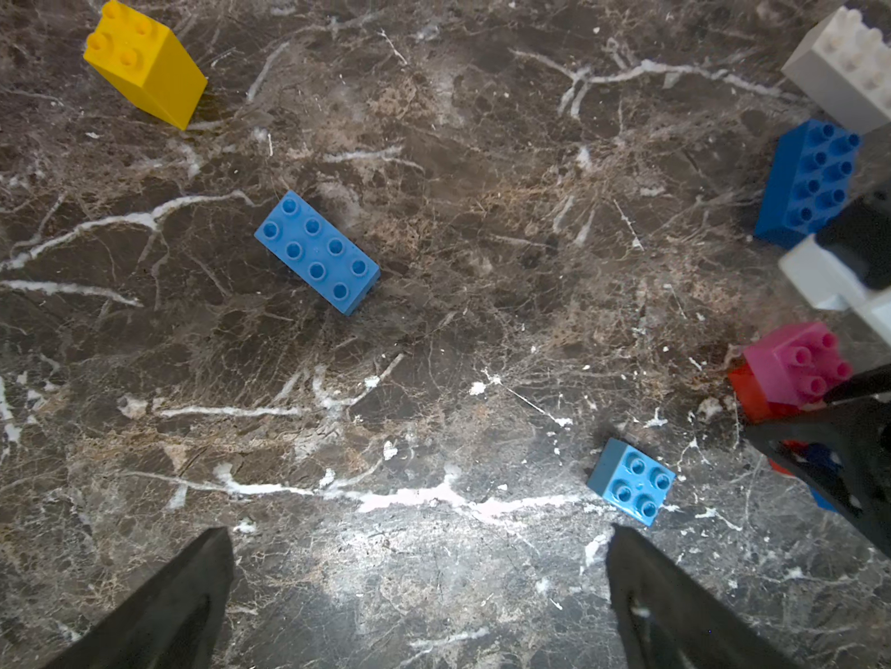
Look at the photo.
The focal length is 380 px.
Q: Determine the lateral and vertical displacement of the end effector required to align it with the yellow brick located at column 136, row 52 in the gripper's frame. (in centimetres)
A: 13.7 cm to the left, 12.2 cm up
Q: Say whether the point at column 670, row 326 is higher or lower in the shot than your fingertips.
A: higher
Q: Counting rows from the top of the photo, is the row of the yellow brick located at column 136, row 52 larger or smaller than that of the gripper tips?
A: smaller
